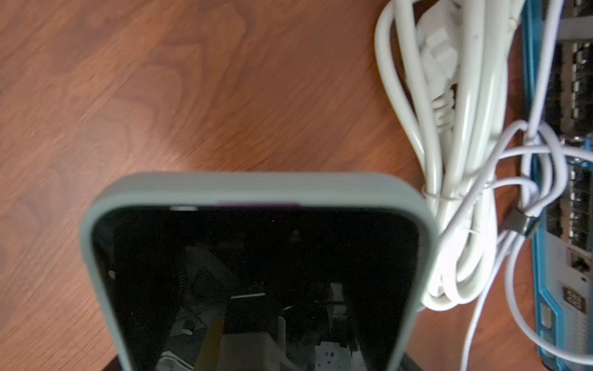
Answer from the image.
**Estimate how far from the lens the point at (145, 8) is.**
about 11.8cm

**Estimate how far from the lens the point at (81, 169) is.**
about 13.3cm

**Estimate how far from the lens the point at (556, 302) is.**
about 24.7cm

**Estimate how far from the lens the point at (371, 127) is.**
about 17.0cm

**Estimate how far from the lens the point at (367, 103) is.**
about 16.4cm

